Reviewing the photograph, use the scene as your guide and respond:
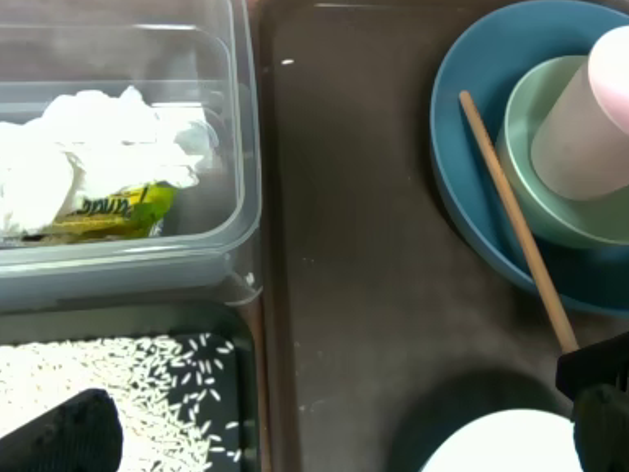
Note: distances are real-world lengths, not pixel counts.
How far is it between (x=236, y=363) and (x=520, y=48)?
0.885 feet

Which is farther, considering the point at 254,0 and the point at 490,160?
the point at 254,0

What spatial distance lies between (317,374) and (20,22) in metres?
0.229

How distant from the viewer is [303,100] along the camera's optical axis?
1.106ft

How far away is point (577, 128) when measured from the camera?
10.42 inches

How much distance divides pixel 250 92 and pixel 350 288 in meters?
0.128

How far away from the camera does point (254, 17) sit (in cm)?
35.0

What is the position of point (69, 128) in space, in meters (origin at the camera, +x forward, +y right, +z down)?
(0.276, -0.125, -0.055)

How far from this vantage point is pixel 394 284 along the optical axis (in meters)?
0.304

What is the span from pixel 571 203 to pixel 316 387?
18.1 centimetres

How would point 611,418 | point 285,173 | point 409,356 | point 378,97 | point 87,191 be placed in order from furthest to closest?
point 378,97 → point 285,173 → point 409,356 → point 87,191 → point 611,418

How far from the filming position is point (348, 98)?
34.2 centimetres

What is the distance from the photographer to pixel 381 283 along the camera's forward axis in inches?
11.92

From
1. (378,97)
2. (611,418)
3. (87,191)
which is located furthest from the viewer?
(378,97)

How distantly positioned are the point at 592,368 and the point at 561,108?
0.145m

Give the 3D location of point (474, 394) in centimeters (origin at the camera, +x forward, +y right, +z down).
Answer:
(28.8, 8.8, 8.7)

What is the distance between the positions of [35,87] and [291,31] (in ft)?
0.523

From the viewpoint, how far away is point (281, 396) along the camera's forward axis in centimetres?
27.3

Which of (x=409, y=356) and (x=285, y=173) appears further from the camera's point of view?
(x=285, y=173)

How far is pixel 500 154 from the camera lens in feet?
0.969

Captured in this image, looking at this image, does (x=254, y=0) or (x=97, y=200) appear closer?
(x=97, y=200)

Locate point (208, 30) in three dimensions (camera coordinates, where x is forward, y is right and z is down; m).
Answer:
(0.258, -0.051, -0.100)

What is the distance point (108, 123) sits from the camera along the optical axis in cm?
28.3
